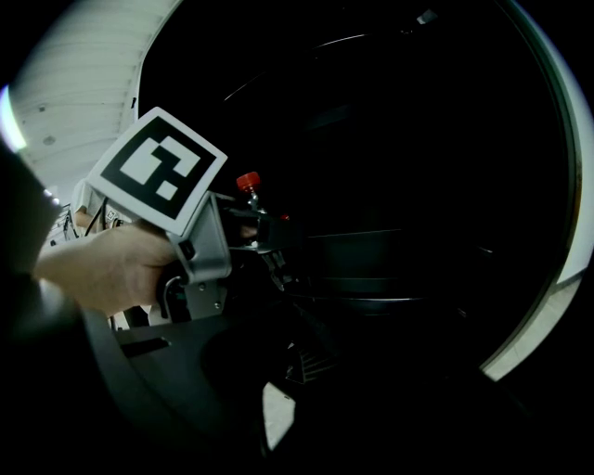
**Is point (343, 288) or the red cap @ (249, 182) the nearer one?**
red cap @ (249, 182)

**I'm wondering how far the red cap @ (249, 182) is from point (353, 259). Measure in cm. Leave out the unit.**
32.2

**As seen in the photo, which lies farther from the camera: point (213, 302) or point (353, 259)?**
point (353, 259)

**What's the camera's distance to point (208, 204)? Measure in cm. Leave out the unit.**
9.5

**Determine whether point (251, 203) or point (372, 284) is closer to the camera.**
point (251, 203)

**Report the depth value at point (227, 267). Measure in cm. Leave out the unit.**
10.1

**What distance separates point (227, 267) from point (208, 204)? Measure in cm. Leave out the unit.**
5.1

